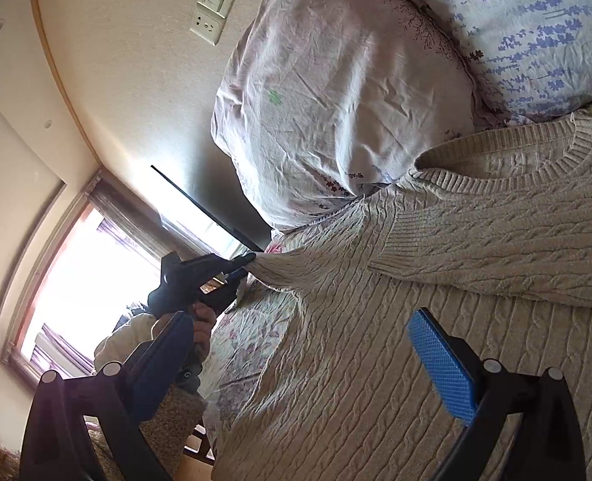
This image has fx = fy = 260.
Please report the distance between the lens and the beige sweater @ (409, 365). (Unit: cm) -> 15.6 cm
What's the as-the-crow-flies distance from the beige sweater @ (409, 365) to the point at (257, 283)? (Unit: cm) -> 45.1 cm
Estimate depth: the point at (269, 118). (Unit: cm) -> 34.1 cm
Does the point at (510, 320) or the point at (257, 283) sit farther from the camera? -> The point at (257, 283)
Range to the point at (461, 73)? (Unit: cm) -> 18.4 cm
